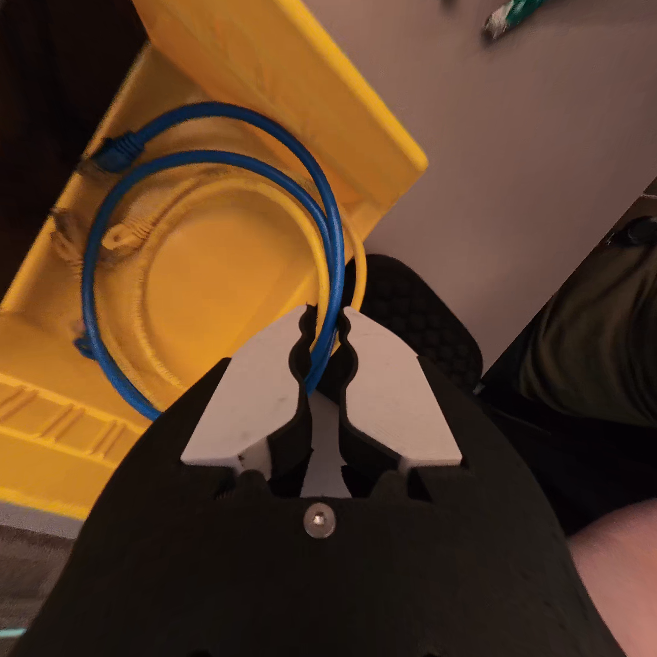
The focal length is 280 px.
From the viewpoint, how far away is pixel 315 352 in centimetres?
13.4

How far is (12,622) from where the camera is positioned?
1161 mm

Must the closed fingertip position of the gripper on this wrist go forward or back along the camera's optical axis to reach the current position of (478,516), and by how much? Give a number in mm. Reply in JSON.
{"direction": "back", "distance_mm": 90}

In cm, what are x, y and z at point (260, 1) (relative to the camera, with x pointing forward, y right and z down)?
(8.6, -2.1, -10.2)

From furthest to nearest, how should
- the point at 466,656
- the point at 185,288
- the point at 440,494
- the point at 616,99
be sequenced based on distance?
the point at 616,99
the point at 185,288
the point at 440,494
the point at 466,656

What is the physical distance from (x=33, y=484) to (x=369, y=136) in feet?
0.674

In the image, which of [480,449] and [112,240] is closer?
[480,449]

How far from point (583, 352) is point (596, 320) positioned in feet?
0.157

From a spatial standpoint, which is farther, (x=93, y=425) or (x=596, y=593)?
(x=596, y=593)

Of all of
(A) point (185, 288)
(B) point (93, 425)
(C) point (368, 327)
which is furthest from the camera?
(A) point (185, 288)

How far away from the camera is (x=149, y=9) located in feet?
0.405

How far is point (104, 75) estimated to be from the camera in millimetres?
136

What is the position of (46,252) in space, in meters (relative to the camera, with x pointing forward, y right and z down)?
(0.169, -0.173, -0.047)

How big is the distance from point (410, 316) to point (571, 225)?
0.584 feet

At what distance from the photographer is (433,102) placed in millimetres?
193

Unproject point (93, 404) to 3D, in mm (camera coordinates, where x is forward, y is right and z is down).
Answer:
(162, -138, 45)

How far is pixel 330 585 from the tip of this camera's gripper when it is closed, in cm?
11.3

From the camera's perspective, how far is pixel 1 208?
0.129 metres

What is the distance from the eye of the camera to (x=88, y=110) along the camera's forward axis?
5.50 inches

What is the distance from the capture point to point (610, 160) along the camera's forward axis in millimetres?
238

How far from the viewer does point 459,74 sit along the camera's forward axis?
191 mm

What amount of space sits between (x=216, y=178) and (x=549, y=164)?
10.28 inches

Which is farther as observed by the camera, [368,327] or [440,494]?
[368,327]

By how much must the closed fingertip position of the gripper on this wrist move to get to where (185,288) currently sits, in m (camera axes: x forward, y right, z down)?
(0.051, -0.100, -0.019)

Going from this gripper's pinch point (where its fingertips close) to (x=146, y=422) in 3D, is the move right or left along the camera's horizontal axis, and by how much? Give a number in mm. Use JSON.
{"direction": "left", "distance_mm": 115}

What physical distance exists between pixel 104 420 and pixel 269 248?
0.485 feet

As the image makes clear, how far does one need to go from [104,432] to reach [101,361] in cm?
4.2
